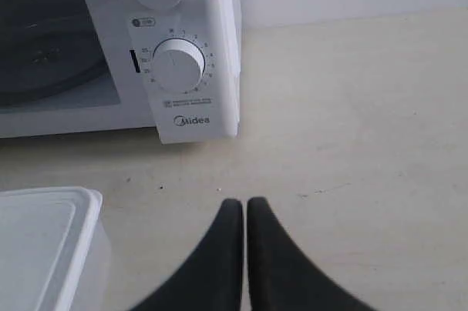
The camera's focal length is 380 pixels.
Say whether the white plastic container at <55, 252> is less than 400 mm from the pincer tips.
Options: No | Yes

Yes

